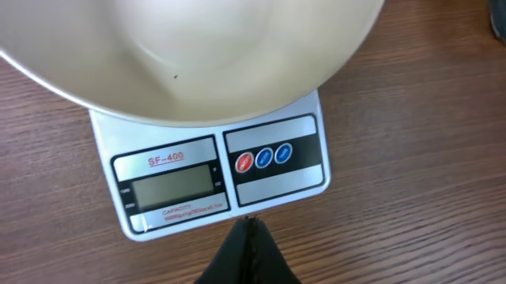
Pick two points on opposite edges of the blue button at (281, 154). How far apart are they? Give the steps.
Physical size ≈ 1.6 cm
Edges: (275, 161), (291, 145)
Size in the image = √((291 - 275)² + (161 - 145)²) = 23 px
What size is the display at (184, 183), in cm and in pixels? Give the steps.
Physical size ≈ 5.0 cm
Edges: (136, 195), (211, 177)
Size in the image = √((211 - 136)² + (195 - 177)²) = 77 px
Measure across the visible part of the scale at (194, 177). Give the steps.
Physical size ≈ 15.1 cm
Edges: (106, 177), (325, 146)
Size in the image = √((325 - 106)² + (177 - 146)²) = 221 px
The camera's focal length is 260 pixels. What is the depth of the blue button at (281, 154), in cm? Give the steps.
Distance = focal length · physical size / size in the image = 260 · 1.6 / 23 = 18.1 cm
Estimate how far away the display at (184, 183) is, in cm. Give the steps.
Distance = focal length · physical size / size in the image = 260 · 5.0 / 77 = 16.9 cm
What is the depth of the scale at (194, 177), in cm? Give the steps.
Distance = focal length · physical size / size in the image = 260 · 15.1 / 221 = 17.8 cm
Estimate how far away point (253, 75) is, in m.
0.154
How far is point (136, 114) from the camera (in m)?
0.088
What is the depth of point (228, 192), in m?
0.179
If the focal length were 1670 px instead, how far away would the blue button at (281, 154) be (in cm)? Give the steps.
Distance = focal length · physical size / size in the image = 1670 · 1.6 / 23 = 116.2 cm
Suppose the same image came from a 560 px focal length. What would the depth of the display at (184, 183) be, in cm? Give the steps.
Distance = focal length · physical size / size in the image = 560 · 5.0 / 77 = 36.4 cm
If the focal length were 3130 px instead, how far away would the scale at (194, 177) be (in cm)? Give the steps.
Distance = focal length · physical size / size in the image = 3130 · 15.1 / 221 = 213.9 cm
